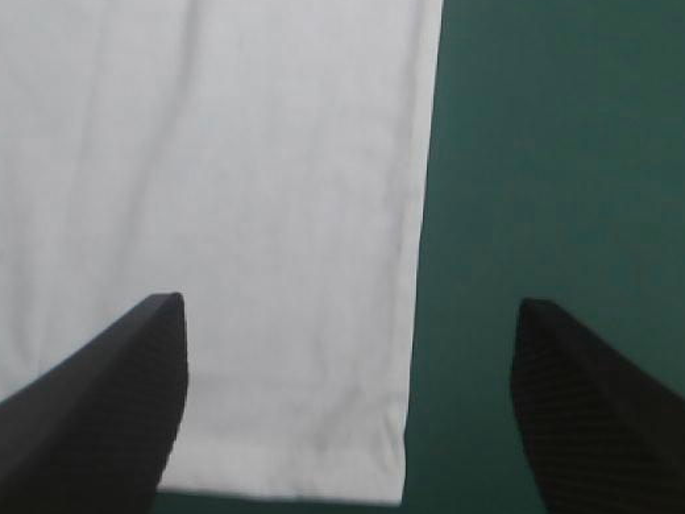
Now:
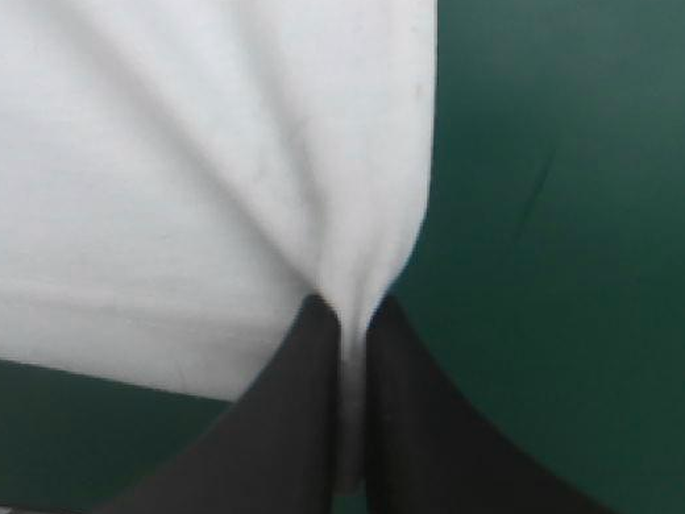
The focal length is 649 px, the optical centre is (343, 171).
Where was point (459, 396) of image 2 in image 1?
on the gripper
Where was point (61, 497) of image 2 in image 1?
out of view
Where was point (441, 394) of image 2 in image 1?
on the gripper
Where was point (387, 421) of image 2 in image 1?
on the gripper
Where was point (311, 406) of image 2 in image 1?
on the gripper
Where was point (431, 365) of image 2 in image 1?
on the gripper
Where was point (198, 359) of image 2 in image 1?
out of view
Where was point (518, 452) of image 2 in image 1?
on the gripper
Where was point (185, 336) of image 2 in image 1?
out of view
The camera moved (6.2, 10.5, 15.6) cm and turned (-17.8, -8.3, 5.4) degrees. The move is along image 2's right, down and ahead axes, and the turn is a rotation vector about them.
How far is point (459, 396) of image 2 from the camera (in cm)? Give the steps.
In image 1: it moves with the camera, so can't triangulate
Estimated depth ≈ 8.6 cm
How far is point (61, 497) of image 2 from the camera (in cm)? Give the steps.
In image 1: out of view, so can't triangulate
Estimated depth ≈ 22.9 cm
